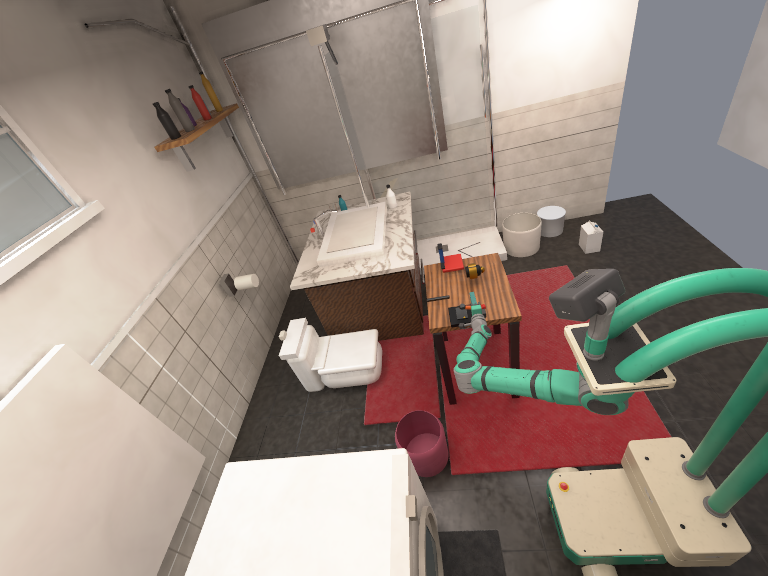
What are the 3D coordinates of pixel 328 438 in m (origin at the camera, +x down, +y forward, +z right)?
(1.077, 2.515, -0.397)

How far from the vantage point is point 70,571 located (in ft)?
4.707

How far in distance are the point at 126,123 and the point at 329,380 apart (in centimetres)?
215.9

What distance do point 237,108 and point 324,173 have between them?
0.908 meters

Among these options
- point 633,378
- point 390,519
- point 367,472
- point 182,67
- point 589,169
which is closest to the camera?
point 633,378

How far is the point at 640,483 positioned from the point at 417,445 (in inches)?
47.10

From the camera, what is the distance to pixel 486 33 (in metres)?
2.743

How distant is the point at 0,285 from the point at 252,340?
5.910ft

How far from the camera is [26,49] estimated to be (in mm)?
1682

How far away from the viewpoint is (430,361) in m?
2.771

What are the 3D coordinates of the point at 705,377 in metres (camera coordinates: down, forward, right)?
(0.560, 2.199, 2.011)

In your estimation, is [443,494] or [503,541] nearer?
[503,541]

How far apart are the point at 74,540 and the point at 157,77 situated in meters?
2.779

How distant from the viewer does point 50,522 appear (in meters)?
1.396

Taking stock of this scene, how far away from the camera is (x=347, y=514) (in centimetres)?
130.7

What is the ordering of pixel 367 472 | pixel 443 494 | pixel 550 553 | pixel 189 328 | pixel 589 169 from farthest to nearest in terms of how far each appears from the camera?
pixel 589 169
pixel 189 328
pixel 443 494
pixel 550 553
pixel 367 472

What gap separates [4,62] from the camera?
5.193 feet

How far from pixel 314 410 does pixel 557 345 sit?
189.9cm

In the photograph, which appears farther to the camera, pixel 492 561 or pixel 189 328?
pixel 189 328

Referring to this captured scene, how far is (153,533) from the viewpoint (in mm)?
1814

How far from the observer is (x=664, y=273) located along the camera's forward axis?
2.900m

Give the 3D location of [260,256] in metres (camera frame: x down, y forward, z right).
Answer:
(-0.314, 3.503, -1.230)

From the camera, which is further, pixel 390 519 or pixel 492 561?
pixel 492 561
